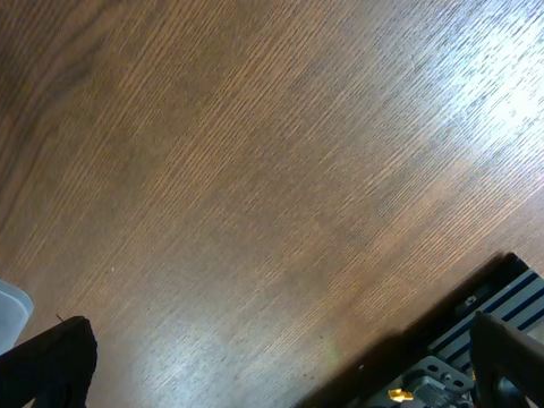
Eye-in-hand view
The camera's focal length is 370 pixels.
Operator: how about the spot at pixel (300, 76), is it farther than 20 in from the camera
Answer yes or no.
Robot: No.
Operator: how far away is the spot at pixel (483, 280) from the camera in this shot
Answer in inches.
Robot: Roughly 11.9 in.
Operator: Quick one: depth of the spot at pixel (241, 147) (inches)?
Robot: Roughly 9.4 in.
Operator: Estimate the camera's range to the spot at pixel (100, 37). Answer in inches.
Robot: Roughly 8.1 in.
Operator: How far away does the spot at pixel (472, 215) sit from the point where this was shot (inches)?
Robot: Roughly 10.8 in.
